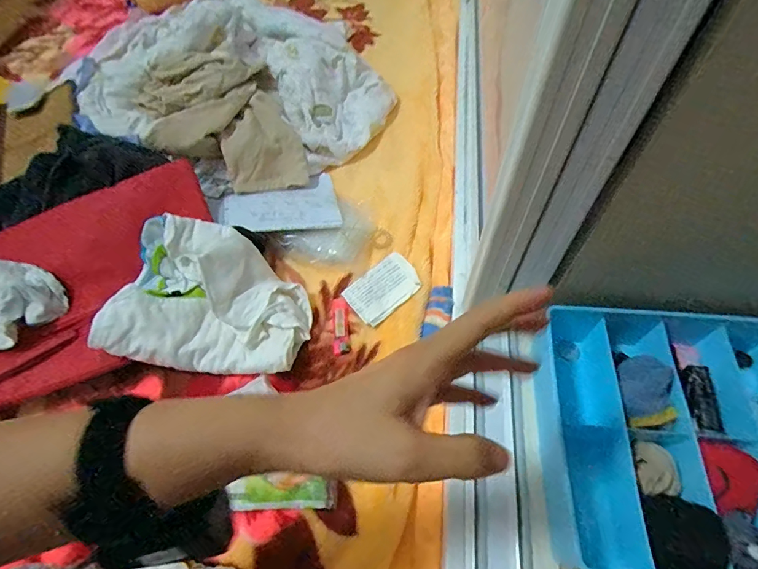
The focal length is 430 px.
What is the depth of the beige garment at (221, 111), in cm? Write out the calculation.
Opposite edges: (217, 28), (293, 188)
Real size ≈ 29.2 cm
Size in the image = √((293 − 217)² + (188 − 28)²) = 177 px
Depth = focal length × real size ÷ size in the image = 430 × 29.2 ÷ 177 = 70.9 cm
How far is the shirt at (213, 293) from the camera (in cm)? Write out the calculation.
Opposite edges: (91, 321), (312, 321)
Real size ≈ 28.7 cm
Size in the image = 312 − 91 = 221 px
Depth = focal length × real size ÷ size in the image = 430 × 28.7 ÷ 221 = 55.8 cm
